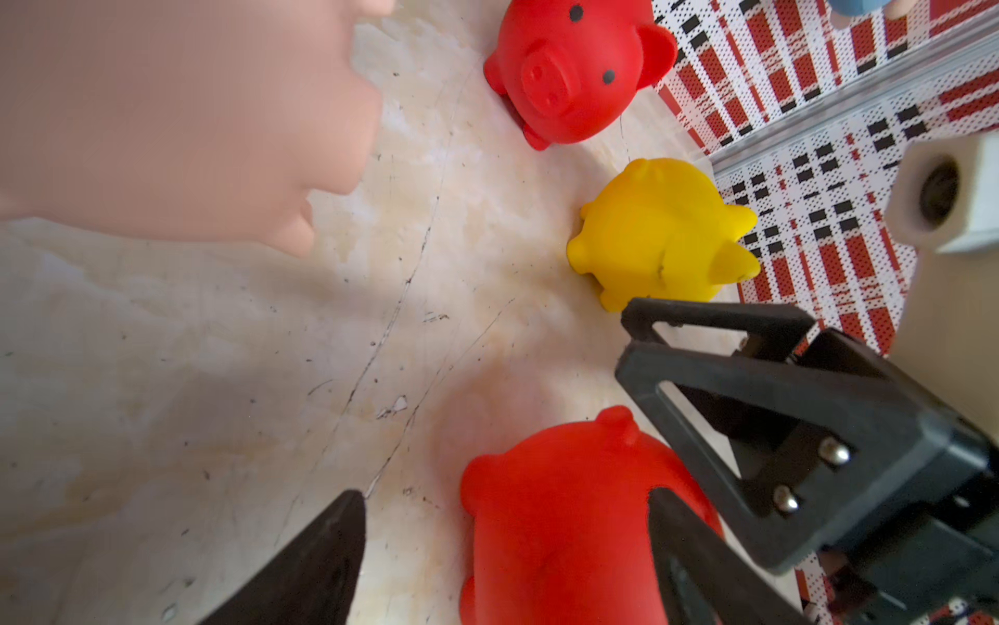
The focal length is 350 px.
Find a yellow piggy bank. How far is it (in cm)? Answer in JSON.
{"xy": [657, 246], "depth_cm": 23.5}
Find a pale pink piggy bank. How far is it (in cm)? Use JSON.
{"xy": [182, 113], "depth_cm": 6.5}
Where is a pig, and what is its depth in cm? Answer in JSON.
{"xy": [577, 55], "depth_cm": 20.7}
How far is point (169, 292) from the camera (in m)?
0.12
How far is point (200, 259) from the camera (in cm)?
12.4
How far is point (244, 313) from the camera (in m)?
0.13
